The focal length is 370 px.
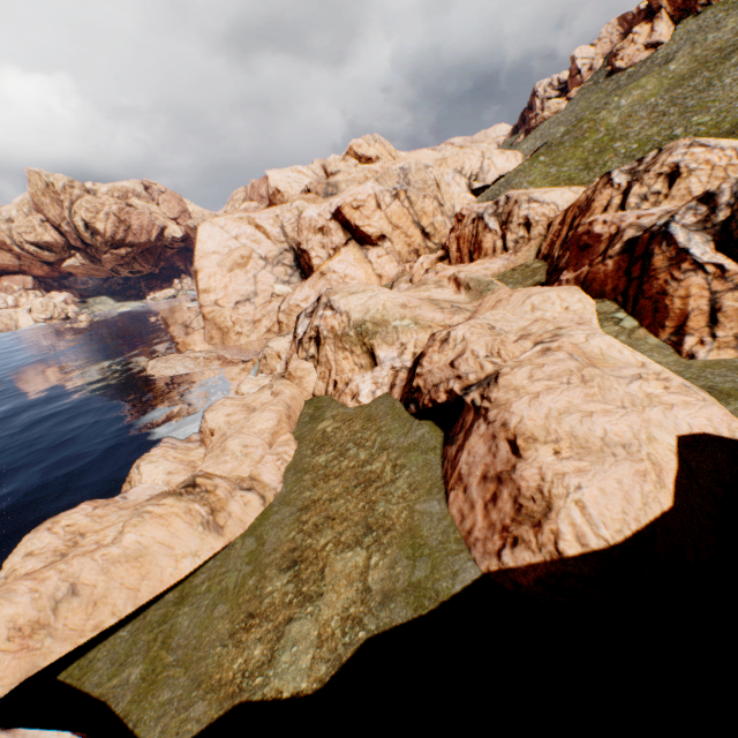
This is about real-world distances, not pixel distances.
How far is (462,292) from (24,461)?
39.6m

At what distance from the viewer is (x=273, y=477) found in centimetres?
1906

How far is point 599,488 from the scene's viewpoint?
32.1 ft

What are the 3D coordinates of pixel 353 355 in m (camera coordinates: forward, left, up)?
(25.95, 1.09, 0.93)

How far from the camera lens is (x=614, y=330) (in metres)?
18.4

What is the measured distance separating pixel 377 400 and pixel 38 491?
79.9 ft

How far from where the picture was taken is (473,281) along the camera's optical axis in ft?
108

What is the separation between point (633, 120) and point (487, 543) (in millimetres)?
80030

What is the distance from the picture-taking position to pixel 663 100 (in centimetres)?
6094

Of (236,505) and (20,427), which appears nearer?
(236,505)

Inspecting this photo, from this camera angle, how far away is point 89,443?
104 feet

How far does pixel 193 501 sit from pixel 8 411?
43548mm

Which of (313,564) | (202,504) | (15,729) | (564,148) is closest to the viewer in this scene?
(15,729)

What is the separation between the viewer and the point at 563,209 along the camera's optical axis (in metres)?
40.0

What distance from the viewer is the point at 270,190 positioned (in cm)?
7438

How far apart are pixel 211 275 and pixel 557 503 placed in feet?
213

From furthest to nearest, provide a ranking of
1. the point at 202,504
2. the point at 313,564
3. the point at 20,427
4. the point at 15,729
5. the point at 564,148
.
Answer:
the point at 564,148
the point at 20,427
the point at 202,504
the point at 313,564
the point at 15,729

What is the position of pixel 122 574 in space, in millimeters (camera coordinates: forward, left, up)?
(12820, 8554, -7151)

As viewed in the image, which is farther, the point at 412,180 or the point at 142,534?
the point at 412,180

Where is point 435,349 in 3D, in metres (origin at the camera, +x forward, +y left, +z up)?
(18.98, -3.41, 0.98)

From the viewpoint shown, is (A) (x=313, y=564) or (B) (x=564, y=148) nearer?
(A) (x=313, y=564)

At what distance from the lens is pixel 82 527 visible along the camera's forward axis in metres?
15.3

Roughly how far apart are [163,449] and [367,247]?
4748 centimetres
